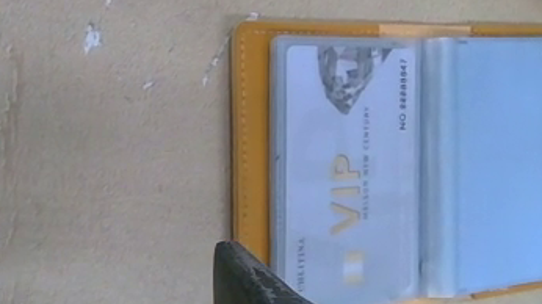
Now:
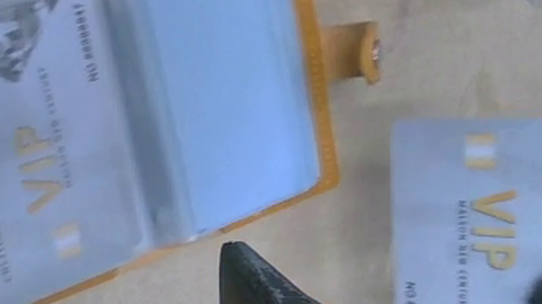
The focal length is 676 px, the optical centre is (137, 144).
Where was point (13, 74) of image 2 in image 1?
[344, 107]
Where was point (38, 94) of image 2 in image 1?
[359, 130]
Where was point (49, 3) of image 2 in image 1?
[382, 53]
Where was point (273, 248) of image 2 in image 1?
out of view
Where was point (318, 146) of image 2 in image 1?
out of view
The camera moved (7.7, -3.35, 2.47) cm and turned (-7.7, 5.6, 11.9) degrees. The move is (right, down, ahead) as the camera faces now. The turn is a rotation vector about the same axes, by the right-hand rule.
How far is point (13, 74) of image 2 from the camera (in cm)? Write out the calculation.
Match in image 1: (344, 107)
Lens distortion: small
Corrected for the turn = (344, 107) rotated by (7.7, -5.6, -11.9) degrees = (256, -18)
Shift in x = 256 - 13 = 243 px
Pixels from centre = 256 - 137 = 119 px
Depth = (focal length · move right - pixels from centre · move ahead) / shift = (676 · 7.7 - 119 · 2.47) / 243 = (5205.2 - 293.93) / 243 = 4911.27 / 243 = 20.2 cm
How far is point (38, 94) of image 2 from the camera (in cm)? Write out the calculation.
Match in image 1: (359, 130)
Lens distortion: small
Corrected for the turn = (359, 130) rotated by (7.7, -5.6, -11.9) degrees = (274, 2)
Shift in x = 274 - 38 = 236 px
Pixels from centre = 274 - 137 = 137 px
Depth = (focal length · move right - pixels from centre · move ahead) / shift = (676 · 7.7 - 137 · 2.47) / 236 = (5205.2 - 338.39) / 236 = 4866.81 / 236 = 20.6 cm
